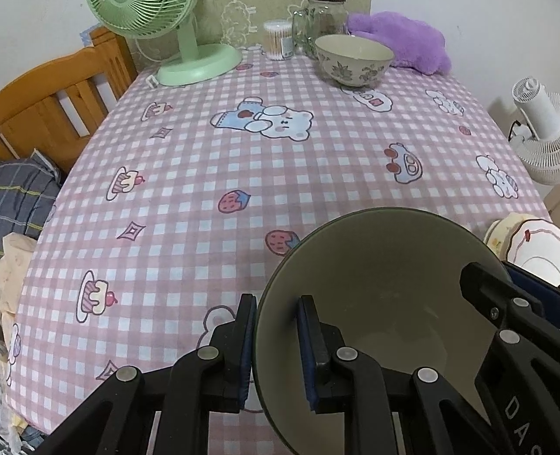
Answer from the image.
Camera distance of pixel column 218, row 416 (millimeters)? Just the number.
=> 154
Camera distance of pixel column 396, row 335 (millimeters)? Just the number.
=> 134
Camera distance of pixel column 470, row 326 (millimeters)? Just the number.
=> 108
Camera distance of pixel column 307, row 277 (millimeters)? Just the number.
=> 116
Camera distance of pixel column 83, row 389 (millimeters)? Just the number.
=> 155
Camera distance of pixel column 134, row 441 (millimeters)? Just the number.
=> 44
